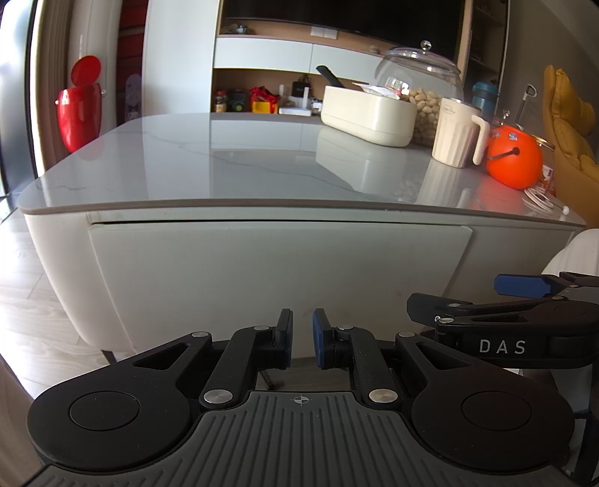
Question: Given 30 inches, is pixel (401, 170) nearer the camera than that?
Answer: yes

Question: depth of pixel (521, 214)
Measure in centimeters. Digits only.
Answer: 34.3

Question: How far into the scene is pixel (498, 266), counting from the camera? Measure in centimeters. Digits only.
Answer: 39.5

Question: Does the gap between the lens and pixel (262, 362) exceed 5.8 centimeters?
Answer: yes

